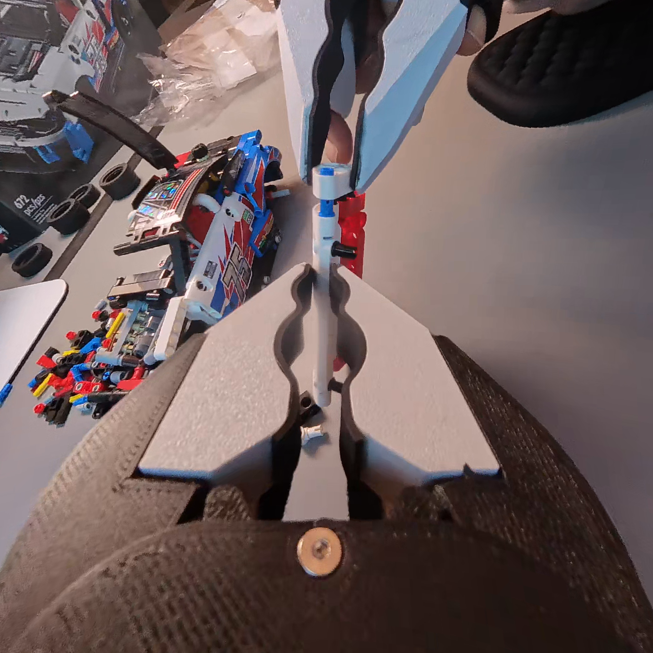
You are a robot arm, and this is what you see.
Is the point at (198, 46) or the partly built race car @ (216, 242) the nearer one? The partly built race car @ (216, 242) is in front.
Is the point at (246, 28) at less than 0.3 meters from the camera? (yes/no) no
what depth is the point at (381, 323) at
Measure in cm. Depth: 10.1 centimeters.
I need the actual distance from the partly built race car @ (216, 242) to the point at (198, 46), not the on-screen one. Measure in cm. I get 42.4 centimeters.
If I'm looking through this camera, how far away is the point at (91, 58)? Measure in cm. The point at (91, 58) sits about 48.6 centimeters away.
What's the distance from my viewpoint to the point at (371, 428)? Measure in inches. Approximately 2.9 inches.
